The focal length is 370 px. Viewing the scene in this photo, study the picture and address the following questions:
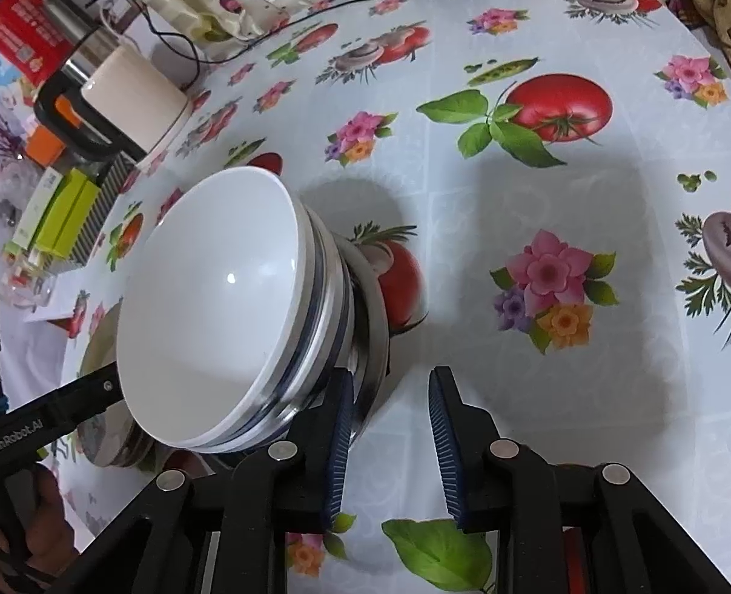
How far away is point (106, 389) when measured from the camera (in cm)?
14.5

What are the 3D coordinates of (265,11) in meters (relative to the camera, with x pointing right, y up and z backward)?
(-0.170, 0.458, -0.459)

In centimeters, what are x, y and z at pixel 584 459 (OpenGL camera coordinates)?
(8.4, -6.5, -11.7)

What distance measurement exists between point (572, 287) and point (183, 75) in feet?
2.487

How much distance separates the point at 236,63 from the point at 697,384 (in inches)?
26.83

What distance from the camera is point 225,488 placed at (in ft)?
0.233

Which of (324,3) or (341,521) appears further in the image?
(324,3)

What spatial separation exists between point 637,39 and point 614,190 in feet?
0.505

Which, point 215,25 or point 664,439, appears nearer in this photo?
point 664,439

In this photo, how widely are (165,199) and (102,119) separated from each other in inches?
8.36

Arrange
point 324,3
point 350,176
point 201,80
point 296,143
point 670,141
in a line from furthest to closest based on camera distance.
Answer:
1. point 201,80
2. point 324,3
3. point 296,143
4. point 350,176
5. point 670,141

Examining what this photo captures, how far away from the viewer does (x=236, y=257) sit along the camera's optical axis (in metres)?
0.166

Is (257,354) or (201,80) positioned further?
(201,80)

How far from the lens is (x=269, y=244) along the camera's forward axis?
0.162 meters

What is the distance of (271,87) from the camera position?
0.376 meters

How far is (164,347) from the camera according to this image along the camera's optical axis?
155mm

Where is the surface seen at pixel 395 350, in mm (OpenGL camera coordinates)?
(14, -26, -177)

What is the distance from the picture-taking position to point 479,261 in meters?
0.173

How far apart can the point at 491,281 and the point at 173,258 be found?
0.151m

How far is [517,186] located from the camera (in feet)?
0.578

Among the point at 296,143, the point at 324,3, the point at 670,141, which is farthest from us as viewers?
the point at 324,3

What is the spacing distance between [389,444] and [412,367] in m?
0.037

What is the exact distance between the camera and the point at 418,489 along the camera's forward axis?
14.6 cm
